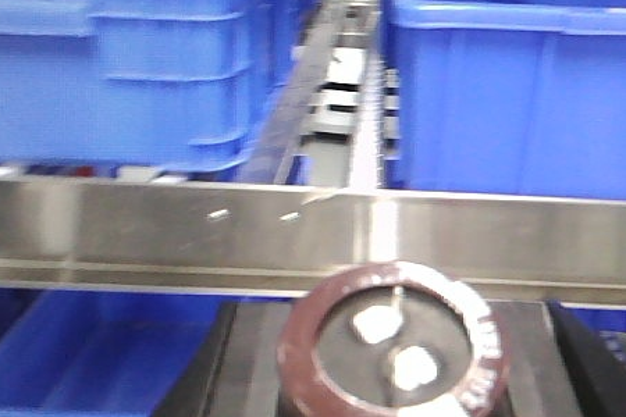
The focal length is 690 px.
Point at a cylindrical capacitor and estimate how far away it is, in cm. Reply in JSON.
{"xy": [392, 362], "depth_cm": 8.6}
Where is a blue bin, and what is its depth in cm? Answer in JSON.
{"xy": [625, 70], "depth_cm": 51.0}
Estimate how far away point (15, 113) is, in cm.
56.4
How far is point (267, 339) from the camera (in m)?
0.10
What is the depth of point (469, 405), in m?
0.08
